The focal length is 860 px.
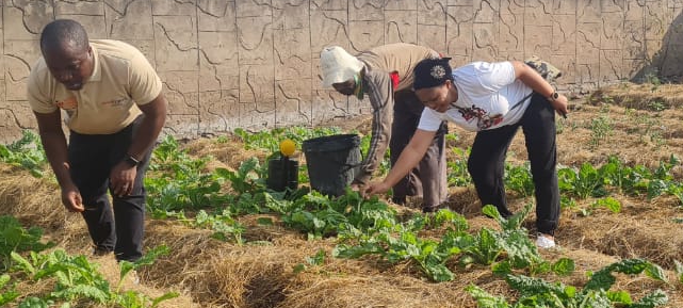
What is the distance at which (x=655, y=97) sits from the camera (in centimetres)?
1091

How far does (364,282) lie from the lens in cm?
423

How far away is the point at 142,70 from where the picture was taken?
4.28 metres

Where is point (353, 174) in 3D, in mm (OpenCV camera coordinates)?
(83, 132, 5617)

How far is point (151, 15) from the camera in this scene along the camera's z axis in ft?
31.3

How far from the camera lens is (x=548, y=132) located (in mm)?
4779

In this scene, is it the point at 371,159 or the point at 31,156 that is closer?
the point at 371,159

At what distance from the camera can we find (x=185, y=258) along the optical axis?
5.00 m

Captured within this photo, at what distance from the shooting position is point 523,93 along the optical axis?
4.74 metres

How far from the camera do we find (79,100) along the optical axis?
14.0 feet

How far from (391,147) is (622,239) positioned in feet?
5.56

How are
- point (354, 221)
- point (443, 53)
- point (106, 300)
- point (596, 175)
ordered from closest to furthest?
1. point (106, 300)
2. point (354, 221)
3. point (596, 175)
4. point (443, 53)

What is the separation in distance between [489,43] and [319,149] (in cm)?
646

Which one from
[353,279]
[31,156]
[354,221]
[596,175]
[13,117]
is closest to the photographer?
[353,279]

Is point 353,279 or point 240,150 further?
point 240,150

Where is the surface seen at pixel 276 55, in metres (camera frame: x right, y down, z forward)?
(-0.74, -1.15, 10.21)

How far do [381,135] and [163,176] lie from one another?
256 cm

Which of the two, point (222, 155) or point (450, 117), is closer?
point (450, 117)

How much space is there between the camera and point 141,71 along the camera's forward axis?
4.27m

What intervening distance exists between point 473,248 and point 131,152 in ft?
5.86

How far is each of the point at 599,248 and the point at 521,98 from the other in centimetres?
105

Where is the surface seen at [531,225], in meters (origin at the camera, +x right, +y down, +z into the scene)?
(1.23, 0.46, 5.47)

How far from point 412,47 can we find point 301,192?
49.2 inches
